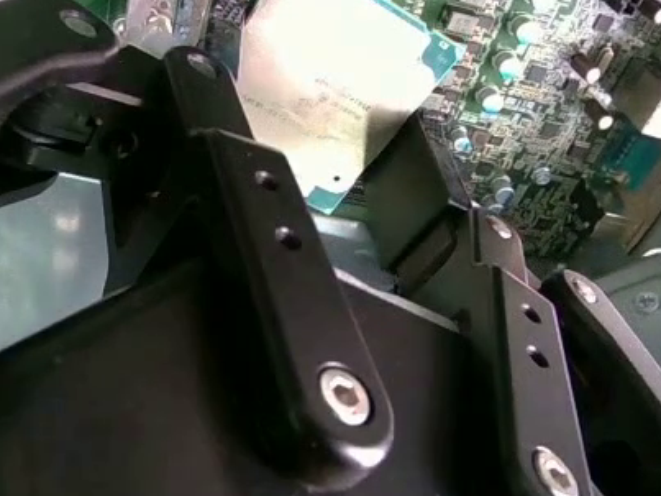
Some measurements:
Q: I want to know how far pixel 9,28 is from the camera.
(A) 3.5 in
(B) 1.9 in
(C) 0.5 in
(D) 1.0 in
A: A
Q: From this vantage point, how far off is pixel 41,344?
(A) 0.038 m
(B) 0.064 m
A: B
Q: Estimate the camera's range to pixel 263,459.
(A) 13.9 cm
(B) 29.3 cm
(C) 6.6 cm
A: C
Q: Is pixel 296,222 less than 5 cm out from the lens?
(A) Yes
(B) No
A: B
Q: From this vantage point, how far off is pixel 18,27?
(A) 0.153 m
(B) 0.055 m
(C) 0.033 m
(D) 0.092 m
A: D
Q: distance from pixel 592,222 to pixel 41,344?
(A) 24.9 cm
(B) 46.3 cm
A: A
